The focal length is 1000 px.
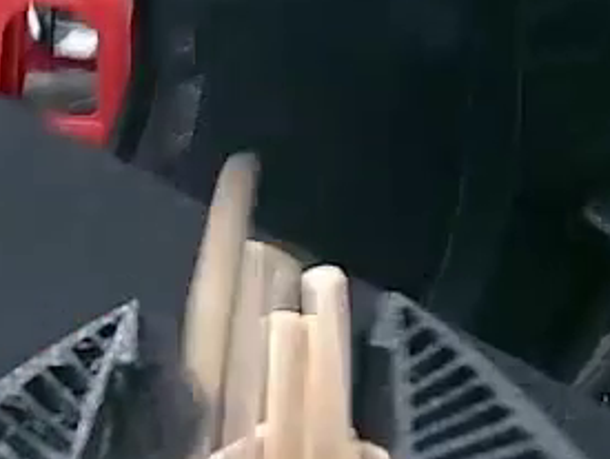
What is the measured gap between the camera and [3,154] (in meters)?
0.52

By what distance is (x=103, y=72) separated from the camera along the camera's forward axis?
1.59m

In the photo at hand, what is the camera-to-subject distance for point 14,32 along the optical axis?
1.58 metres

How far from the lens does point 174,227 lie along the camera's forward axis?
483 millimetres

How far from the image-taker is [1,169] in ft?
1.66

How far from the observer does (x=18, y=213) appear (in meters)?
0.48

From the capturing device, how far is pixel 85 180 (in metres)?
0.51

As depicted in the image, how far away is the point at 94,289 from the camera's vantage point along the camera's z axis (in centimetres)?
44.1

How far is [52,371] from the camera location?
111 mm
